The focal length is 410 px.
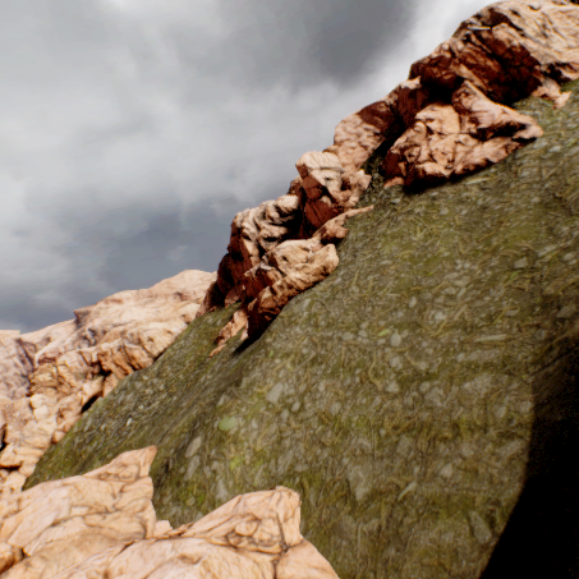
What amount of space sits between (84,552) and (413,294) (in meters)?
22.7

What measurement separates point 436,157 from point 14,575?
132 feet

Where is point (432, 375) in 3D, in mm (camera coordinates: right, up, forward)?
(7589, -4474, 21177)

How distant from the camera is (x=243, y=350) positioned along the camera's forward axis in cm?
3896

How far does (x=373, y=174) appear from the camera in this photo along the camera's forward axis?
46649mm

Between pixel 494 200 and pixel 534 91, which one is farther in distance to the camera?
pixel 534 91

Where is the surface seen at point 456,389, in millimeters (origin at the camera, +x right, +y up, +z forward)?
(8038, -4730, 19144)

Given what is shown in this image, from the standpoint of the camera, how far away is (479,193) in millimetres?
32485

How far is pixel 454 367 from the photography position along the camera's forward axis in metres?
20.4

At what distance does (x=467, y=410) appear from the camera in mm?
17708

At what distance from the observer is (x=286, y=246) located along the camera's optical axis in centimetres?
4677

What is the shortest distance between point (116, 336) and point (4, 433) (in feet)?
66.5

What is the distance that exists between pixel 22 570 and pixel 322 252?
1191 inches

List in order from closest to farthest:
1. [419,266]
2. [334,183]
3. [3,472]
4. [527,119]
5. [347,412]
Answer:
[347,412]
[419,266]
[527,119]
[334,183]
[3,472]

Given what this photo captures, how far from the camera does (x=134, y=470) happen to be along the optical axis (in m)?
31.1

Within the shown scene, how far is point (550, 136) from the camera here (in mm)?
31927

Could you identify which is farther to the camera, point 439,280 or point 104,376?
point 104,376

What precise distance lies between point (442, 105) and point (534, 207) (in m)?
21.0

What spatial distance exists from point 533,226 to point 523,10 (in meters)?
29.6

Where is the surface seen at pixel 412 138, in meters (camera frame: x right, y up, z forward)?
(12.92, 15.81, 41.23)

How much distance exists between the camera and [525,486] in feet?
43.2

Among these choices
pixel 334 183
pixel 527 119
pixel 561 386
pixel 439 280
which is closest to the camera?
pixel 561 386

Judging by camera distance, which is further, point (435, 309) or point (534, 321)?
point (435, 309)
